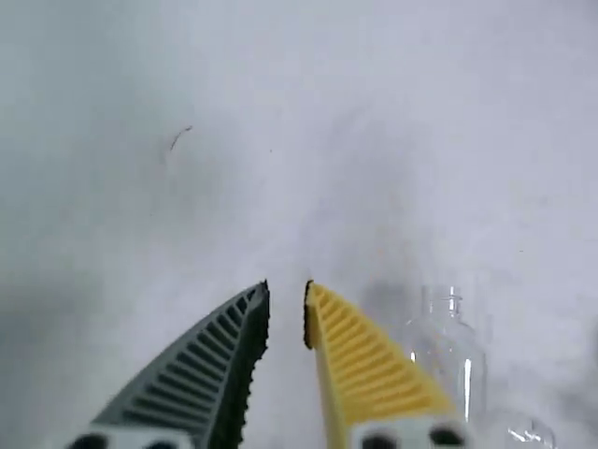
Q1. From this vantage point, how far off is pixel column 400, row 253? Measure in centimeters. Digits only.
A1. 21.7

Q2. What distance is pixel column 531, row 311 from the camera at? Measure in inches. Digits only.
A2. 8.8

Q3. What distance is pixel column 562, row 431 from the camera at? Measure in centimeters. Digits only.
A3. 21.0

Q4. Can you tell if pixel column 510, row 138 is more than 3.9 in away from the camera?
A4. Yes.

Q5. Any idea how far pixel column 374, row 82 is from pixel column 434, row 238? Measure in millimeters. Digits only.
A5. 93

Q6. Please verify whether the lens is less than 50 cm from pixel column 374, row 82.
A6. Yes.

